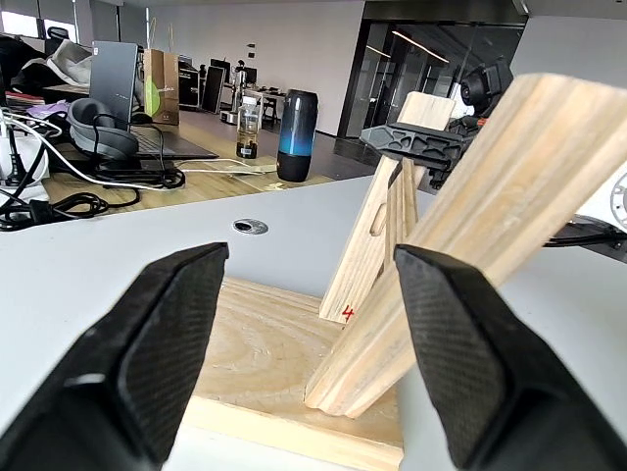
how far the board at (256, 335) from the spot at pixel (377, 370)
Reply in plain English.
Answer:
124 mm or so.
Need the closer of the board at (256, 335) and the spot at pixel (385, 276) to the camera. Reply in plain English.
Answer:
The closer one is the spot at pixel (385, 276).
In this picture, how far from the camera is the spot at pixel (377, 370)? Reply in plain English.
Answer:
About 159 mm from the camera.
need distance the spot at pixel (288, 145) to the spot at pixel (187, 256)
Reply in plain English.
Answer:
I get 734 mm.
Find the distance between the spot at pixel (186, 366) and the camera. Reply in plain English.
Answer:
About 72 mm from the camera.
